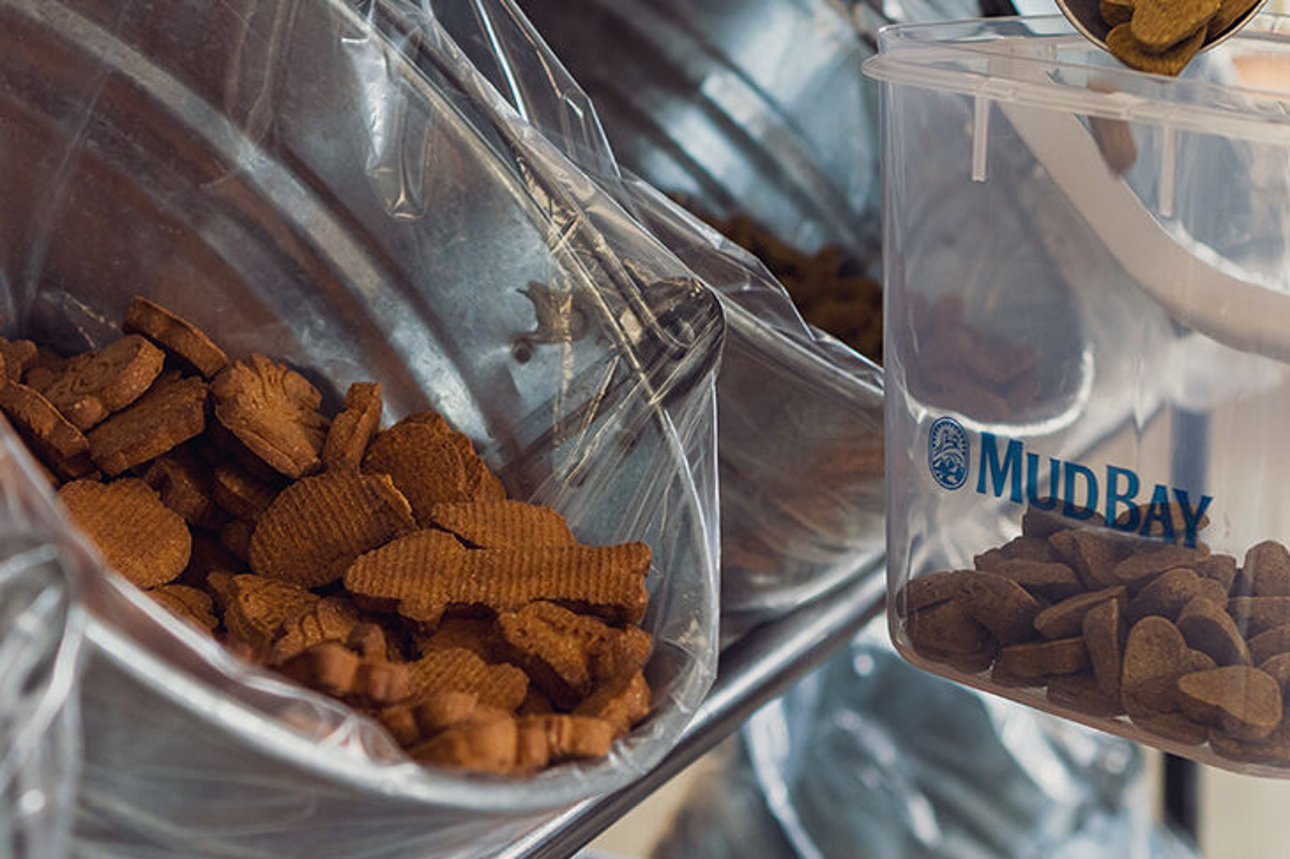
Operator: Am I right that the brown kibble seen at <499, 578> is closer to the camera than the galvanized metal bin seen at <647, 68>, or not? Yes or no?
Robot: Yes
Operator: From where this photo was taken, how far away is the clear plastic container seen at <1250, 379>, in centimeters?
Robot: 79.8 centimeters
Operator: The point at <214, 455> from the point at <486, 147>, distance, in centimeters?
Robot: 11.4 centimeters
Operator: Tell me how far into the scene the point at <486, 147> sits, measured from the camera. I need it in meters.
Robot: 0.796 meters
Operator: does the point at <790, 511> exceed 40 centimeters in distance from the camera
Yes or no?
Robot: Yes
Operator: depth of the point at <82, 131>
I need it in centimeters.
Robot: 79.8 centimeters
